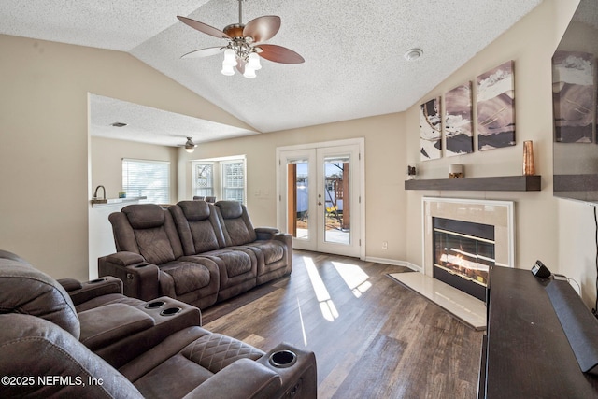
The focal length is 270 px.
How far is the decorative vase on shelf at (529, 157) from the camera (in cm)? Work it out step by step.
Edge pixels: (529, 140), (529, 175)
Real size ≈ 29.9 cm
Size in pixels = 175 - 140 = 35 px
Depth = focal length · real size / size in pixels = 270 · 29.9 / 35 = 230.7 cm
